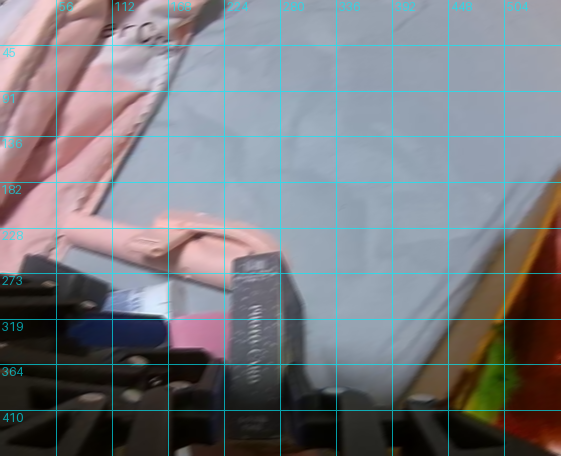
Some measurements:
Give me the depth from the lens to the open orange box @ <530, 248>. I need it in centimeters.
13.5 cm
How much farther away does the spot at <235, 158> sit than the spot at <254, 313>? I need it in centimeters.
16.8 cm
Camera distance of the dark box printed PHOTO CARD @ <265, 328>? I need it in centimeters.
14.0 cm
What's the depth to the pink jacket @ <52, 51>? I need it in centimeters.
27.3 cm
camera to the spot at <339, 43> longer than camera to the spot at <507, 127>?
yep
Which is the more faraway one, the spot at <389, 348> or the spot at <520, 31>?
the spot at <520, 31>
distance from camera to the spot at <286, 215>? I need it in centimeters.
28.2 cm
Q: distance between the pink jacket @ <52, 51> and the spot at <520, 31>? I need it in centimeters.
48.8 cm
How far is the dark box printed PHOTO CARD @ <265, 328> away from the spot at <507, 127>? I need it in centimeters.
28.6 cm
